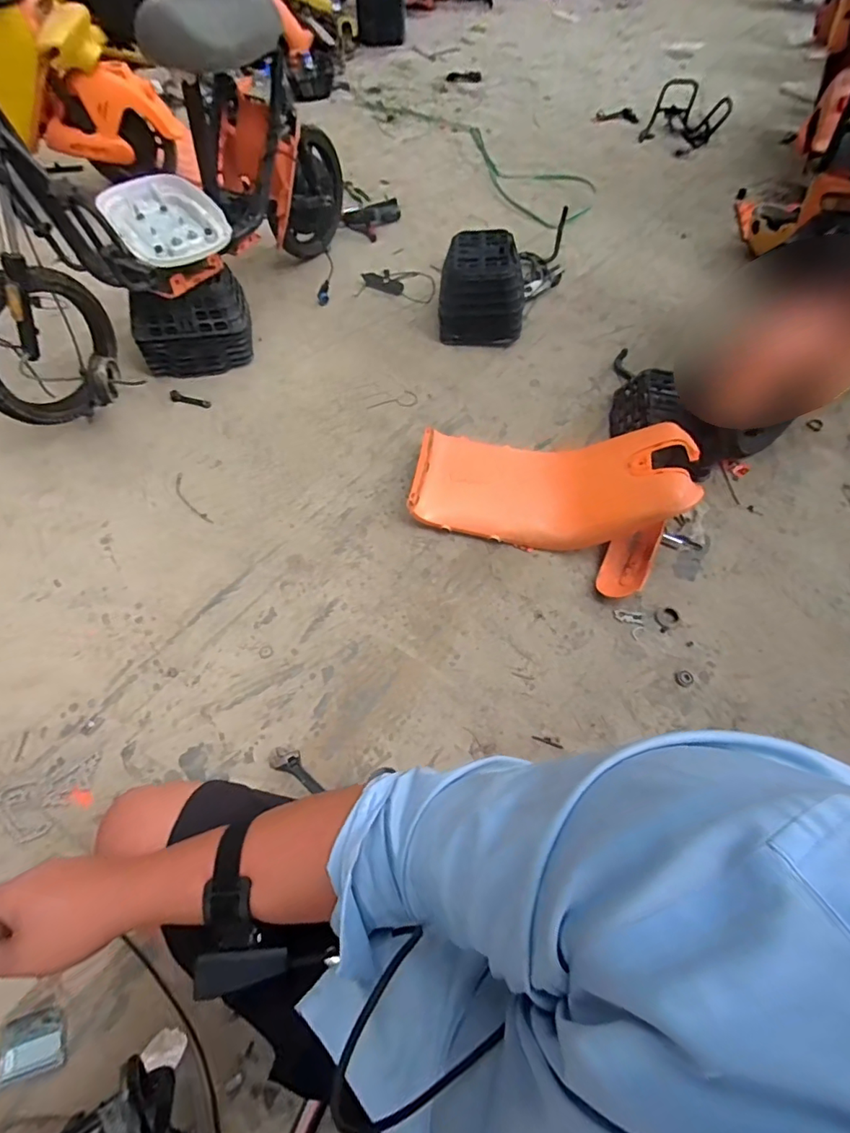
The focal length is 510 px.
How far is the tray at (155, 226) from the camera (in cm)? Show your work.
Opposite edges: (105, 221), (228, 221)
Real size ≈ 32.8 cm
Size in pixels = 228 - 105 = 123 px
Distance = focal length · real size / size in pixels = 510 · 32.8 / 123 = 136.0 cm
